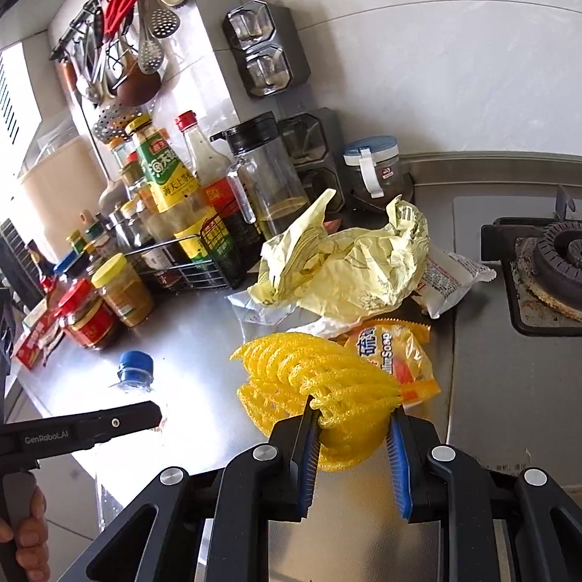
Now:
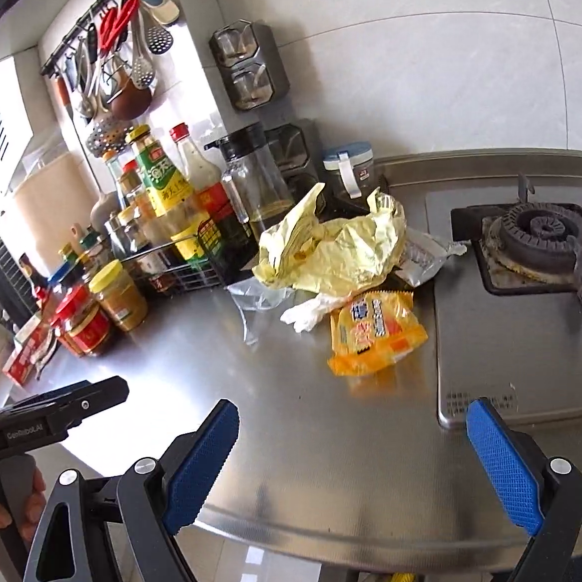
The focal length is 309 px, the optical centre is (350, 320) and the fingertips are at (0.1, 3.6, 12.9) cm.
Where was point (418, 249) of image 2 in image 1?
[440, 272]
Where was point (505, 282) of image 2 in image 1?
[535, 318]
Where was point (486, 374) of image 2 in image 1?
[501, 434]
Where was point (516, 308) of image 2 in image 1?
[544, 351]
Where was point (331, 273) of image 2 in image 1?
[338, 296]
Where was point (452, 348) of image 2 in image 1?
[467, 396]
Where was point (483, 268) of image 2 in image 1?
[512, 298]
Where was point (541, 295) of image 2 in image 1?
[573, 338]
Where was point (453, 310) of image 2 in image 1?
[473, 348]
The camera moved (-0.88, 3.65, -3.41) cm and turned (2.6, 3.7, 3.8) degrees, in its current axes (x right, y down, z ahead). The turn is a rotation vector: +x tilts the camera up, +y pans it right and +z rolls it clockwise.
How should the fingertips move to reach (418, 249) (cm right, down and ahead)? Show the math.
In image 1: (440, 272)
Lens distortion: small
With the camera's turn undone = (440, 272) rotated by (-2.6, -3.7, -3.8) degrees = (415, 282)
Parallax in y = 282 - 249 = 33 px
Pixels from centre = 282 - 320 = -38 px
Depth = (focal length * move down - pixels from centre * move ahead) / parallax = (309 * 3.65 - (-38) * (-3.41)) / 33 = (1127.85 - 129.58) / 33 = 998.27 / 33 = 30.3 cm
Right of the camera ≈ 6.9 cm
Down from the camera ≈ -7.3 cm
From the fingertips = (right, down, depth) - fingertips = (6.9, -7.3, 30.3) - (0.1, 3.6, 12.9) = (6.8, -10.9, 17.4) cm
Between the fingers? no
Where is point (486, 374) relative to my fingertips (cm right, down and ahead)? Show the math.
In image 1: (501, 434)
Lens distortion: too large to triangulate
Estimated depth ≈ 21.4 cm
Right of the camera ≈ 10.3 cm
Down from the camera ≈ 4.1 cm
From the fingertips = (right, down, depth) - fingertips = (10.3, 4.1, 21.4) - (0.1, 3.6, 12.9) = (10.2, 0.5, 8.5) cm
Between the fingers? no
